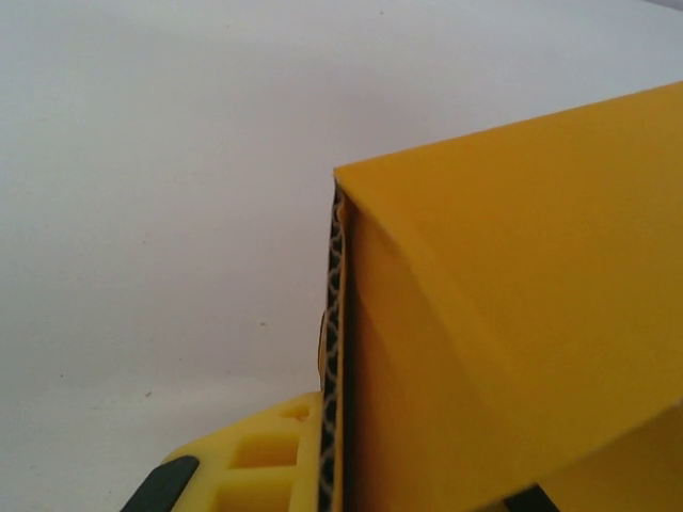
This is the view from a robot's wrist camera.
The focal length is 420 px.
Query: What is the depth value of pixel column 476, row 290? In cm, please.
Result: 6.8 cm
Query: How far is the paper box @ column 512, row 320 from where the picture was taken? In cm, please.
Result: 6.4 cm
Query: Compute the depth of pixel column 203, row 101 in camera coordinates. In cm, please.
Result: 24.0 cm
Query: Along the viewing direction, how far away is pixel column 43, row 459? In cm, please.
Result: 16.1 cm
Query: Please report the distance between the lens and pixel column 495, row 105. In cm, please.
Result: 30.6 cm
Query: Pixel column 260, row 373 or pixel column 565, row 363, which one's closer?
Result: pixel column 565, row 363
